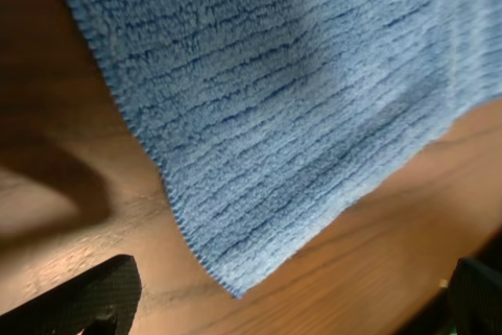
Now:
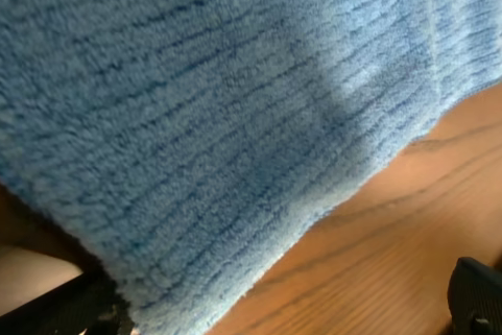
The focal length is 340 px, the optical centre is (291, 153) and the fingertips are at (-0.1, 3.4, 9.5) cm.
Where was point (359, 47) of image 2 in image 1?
[393, 70]
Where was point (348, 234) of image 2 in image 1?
[368, 216]
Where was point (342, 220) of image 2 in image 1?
[366, 206]
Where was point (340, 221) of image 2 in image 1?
[364, 207]
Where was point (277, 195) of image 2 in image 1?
[319, 187]
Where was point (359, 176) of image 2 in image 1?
[381, 174]
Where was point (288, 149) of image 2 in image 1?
[330, 154]
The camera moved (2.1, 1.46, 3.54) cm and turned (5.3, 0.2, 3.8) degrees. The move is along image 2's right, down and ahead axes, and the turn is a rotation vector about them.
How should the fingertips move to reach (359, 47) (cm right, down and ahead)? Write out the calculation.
In image 1: (393, 70)
Lens distortion: small
Corrected for the turn = (393, 70) rotated by (-5.3, -0.2, -3.8) degrees = (385, 96)
Disparity in y = 96 - 47 = 49 px
Pixels from centre = 96 - 153 = -57 px
Depth = (focal length × move down - pixels from centre × move ahead) / disparity = (340 × 1.46 - (-57) × 3.54) / 49 = (496.4 - (-201.78)) / 49 = 698.18 / 49 = 14.2 cm
Right of the camera = (x - centre x) × depth / focal length = (359 - 291) × 14.2 / 340 = 2.8 cm
Down from the camera = (y - centre y) × depth / focal length = (47 - 153) × 14.2 / 340 = -4.4 cm
From the fingertips = (right, down, depth) - fingertips = (2.8, -4.4, 14.2) - (-0.1, 3.4, 9.5) = (2.9, -7.8, 4.7) cm
Between the fingers? no
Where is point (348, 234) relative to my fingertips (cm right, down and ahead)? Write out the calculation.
In image 1: (368, 216)
Lens distortion: small
Corrected for the turn = (368, 216) rotated by (-5.3, -0.2, -3.8) degrees = (374, 244)
Disparity in x = 374 - 348 = 26 px
Pixels from centre = 374 - 291 = 83 px
Depth = (focal length × move right - pixels from centre × move ahead) / disparity = (340 × 2.1 - 83 × 3.54) / 26 = (714 - 293.82) / 26 = 420.18 / 26 = 16.2 cm
Right of the camera = (x - centre x) × depth / focal length = (348 - 291) × 16.2 / 340 = 2.7 cm
Down from the camera = (y - centre y) × depth / focal length = (234 - 153) × 16.2 / 340 = 3.9 cm
From the fingertips = (right, down, depth) - fingertips = (2.7, 3.9, 16.2) - (-0.1, 3.4, 9.5) = (2.8, 0.5, 6.7) cm
Between the fingers? no
